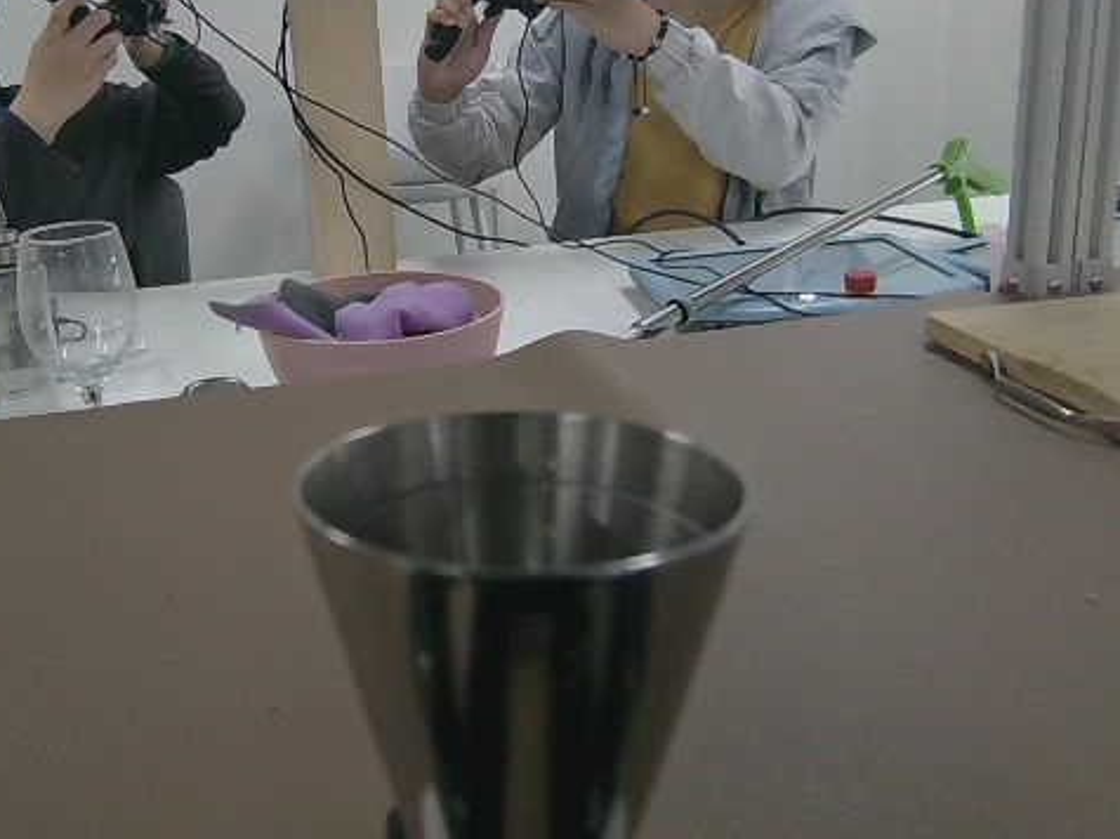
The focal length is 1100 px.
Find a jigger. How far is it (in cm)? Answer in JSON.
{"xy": [569, 602], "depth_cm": 18.0}
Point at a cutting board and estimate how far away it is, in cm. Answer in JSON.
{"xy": [1092, 349], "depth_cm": 57.3}
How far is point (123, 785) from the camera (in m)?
0.32
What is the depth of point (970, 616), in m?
0.38
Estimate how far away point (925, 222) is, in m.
1.18
